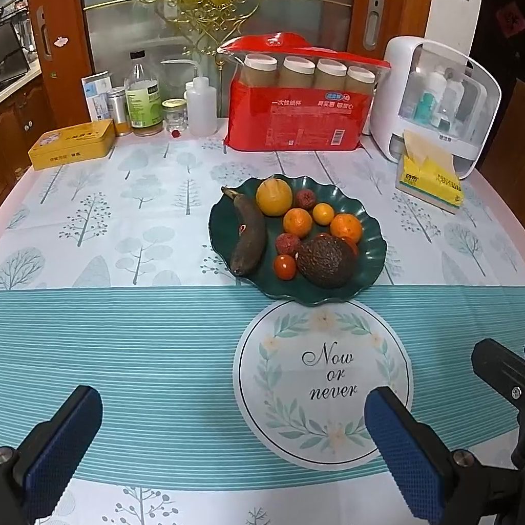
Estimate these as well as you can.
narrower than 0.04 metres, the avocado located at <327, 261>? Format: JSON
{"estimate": false}

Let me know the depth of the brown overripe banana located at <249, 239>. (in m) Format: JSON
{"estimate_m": 0.372}

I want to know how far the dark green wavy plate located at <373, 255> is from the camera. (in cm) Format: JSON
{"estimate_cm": 38.6}

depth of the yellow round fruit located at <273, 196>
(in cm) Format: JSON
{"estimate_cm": 41.1}

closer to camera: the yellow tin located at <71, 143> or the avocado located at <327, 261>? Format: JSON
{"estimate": "avocado"}

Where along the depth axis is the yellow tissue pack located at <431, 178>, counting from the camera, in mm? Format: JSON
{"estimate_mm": 464}

